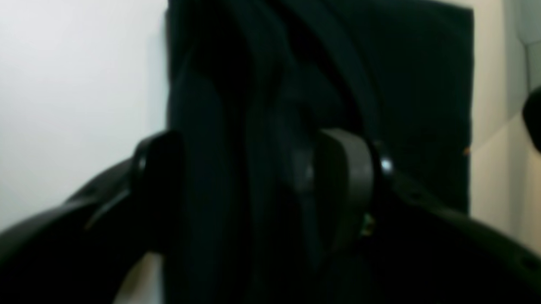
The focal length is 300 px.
What's the camera depth reading for the point at column 116, row 104?
A. 35 mm B. 67 mm C. 128 mm

C. 128 mm

How far is the point at column 489, row 177 away from the point at column 61, row 179?
A. 449 mm B. 162 mm C. 269 mm D. 97 mm

A. 449 mm

How far is it from the point at column 170, row 105 over to the point at column 116, row 104? Measure in millimeters.

24 mm

Tell me how far into the scene the point at column 23, row 146 sits, measured from the camera.
A. 189 mm B. 106 mm

B. 106 mm

What is the distance between the camera and the point at column 489, row 177?
A. 384 mm B. 218 mm

A. 384 mm

What's the camera's distance to the point at column 61, row 179?
A. 224 mm B. 912 mm C. 452 mm D. 111 mm

D. 111 mm

Can you tell if the point at column 491, row 213 is closer to the camera than the point at column 170, row 105?
A. Yes B. No

B. No

what is distance between the point at column 62, row 38 and the point at column 491, row 213
A. 463 mm B. 292 mm

A. 463 mm

